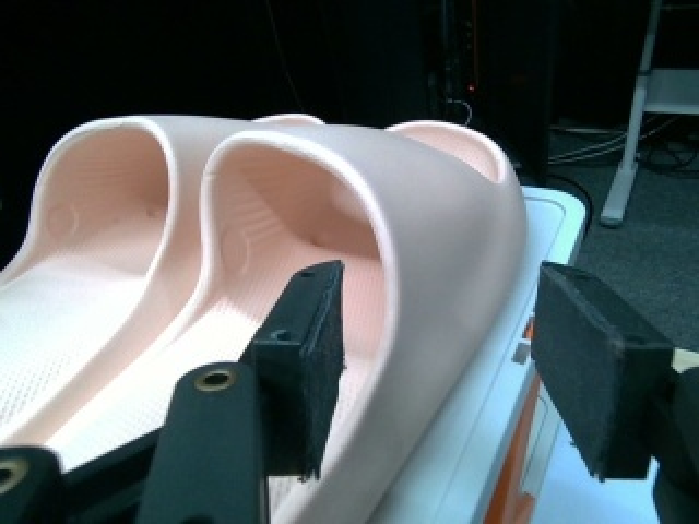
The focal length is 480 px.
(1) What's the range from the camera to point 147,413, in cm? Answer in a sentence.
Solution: The camera sees point 147,413 at a depth of 14.0 centimeters.
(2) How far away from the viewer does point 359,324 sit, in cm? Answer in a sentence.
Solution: The depth of point 359,324 is 17.5 centimeters.
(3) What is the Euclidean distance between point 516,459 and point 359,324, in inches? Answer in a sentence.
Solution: The vector from point 516,459 to point 359,324 has a length of 3.1 inches.
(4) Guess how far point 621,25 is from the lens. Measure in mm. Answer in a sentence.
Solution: In this image, the depth of point 621,25 is roughly 1682 millimeters.
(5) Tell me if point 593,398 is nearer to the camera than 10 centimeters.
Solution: Yes.
